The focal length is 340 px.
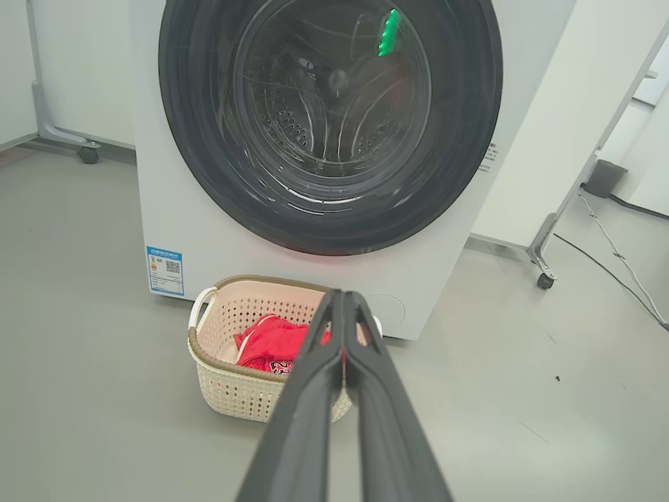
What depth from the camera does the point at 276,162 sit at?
0.521 metres

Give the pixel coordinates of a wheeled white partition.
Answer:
(552, 231)

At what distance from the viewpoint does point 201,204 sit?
1.862 feet

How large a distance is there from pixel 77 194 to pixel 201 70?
27.28 inches

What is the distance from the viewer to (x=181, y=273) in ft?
2.085

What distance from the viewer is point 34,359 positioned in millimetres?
495

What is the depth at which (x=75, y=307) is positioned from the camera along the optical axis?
59.8 centimetres

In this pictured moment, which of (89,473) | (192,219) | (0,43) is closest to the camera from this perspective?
(89,473)

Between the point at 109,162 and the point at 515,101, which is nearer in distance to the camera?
the point at 515,101

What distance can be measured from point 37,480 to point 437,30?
2.328 feet

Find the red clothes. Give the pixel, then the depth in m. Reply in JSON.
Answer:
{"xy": [268, 342], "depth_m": 0.527}

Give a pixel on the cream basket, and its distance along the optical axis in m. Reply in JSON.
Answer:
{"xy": [231, 391], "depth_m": 0.450}

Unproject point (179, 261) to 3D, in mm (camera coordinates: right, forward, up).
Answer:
(-276, 623, -20)

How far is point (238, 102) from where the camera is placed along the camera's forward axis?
476 mm

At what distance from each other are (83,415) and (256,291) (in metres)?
0.299

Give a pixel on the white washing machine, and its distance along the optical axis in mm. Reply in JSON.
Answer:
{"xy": [182, 210], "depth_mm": 573}

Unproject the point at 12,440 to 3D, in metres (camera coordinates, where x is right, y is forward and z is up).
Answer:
(-0.390, 0.398, -0.230)

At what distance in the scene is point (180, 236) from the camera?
1.960ft

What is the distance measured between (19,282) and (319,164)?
569 mm

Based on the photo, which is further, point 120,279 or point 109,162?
point 109,162

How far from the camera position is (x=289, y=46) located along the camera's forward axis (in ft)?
1.507
